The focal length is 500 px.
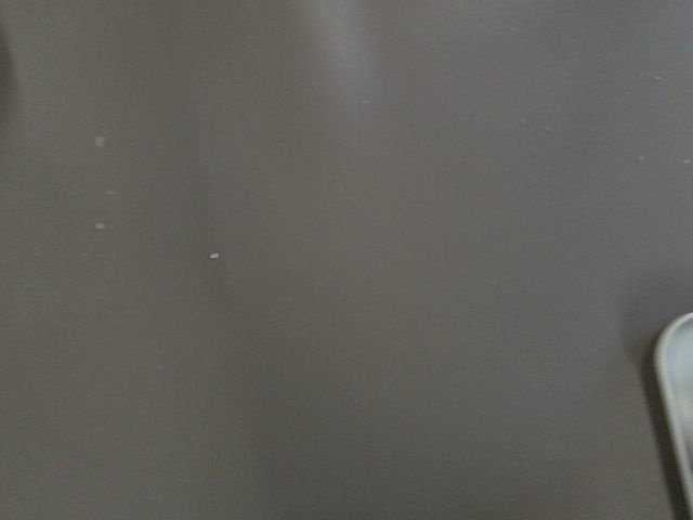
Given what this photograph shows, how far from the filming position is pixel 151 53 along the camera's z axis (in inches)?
14.16

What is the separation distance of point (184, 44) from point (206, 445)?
0.283 meters

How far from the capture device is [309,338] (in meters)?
0.350

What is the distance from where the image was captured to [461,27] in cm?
35.6

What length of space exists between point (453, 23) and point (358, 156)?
0.116 m

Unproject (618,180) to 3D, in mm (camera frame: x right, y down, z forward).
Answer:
(190, -58, 351)

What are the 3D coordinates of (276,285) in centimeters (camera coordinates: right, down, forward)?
(-4.9, 1.6, 35.1)

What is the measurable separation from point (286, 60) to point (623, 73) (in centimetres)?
23.8

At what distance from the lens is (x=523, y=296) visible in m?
0.349

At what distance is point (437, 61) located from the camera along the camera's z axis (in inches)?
14.01

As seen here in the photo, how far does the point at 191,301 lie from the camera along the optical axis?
0.352 m

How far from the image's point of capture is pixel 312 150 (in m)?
0.355

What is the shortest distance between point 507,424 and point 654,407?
10.2 cm

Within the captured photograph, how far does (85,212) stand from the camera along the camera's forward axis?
356 millimetres

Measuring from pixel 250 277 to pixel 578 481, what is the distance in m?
0.265

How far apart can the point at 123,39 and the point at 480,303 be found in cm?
31.5

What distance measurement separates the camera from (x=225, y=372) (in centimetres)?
34.9

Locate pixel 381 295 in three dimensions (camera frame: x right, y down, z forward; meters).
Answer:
(0.024, 0.022, 0.350)
